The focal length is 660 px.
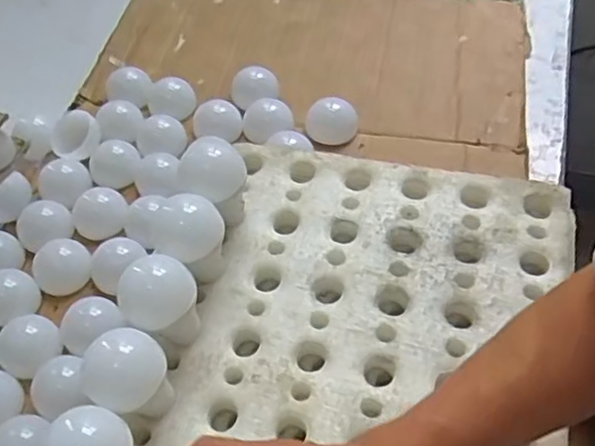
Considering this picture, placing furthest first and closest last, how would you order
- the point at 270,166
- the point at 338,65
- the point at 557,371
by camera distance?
the point at 338,65
the point at 270,166
the point at 557,371

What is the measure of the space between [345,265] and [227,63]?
1.413 feet

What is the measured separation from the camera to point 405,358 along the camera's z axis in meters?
0.587

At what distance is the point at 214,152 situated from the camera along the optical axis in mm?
633

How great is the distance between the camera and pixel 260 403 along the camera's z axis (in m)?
0.568

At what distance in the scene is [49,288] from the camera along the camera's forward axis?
0.723m

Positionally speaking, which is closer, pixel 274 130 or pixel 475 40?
pixel 274 130

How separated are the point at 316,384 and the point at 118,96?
0.518 metres

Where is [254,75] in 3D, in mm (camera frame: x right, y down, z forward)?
(-58, -199, 883)

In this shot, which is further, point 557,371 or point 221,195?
point 221,195

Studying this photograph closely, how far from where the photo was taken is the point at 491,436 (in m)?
0.418

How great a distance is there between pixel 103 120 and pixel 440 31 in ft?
1.635

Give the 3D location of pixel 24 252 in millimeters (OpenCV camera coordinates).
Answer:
(-321, 35, 755)

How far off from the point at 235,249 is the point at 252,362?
128 millimetres

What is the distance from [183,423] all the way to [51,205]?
0.341 m

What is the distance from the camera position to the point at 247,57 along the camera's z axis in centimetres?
95.5

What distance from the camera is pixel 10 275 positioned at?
703mm

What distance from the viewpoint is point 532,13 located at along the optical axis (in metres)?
0.987

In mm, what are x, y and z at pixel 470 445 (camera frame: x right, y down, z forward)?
(106, 137, 414)

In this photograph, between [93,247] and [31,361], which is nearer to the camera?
[31,361]

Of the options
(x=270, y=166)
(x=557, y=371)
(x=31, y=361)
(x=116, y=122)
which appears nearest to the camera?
(x=557, y=371)

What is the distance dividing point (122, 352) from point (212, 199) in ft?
0.577

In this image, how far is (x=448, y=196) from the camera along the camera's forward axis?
2.249ft
